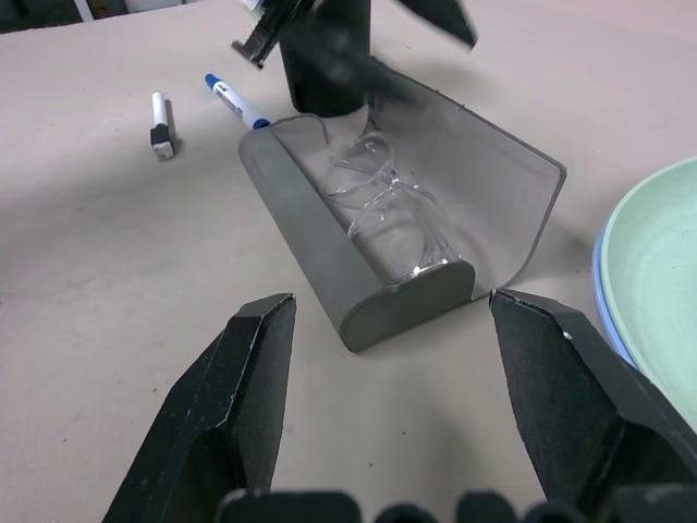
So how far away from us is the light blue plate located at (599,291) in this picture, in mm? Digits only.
140

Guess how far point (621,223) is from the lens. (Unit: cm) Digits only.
16.5

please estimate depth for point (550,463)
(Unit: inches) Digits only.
3.0

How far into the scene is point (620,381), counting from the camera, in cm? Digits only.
6.4

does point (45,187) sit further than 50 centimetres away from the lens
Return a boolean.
false

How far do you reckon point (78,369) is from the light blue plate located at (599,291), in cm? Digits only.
18.9

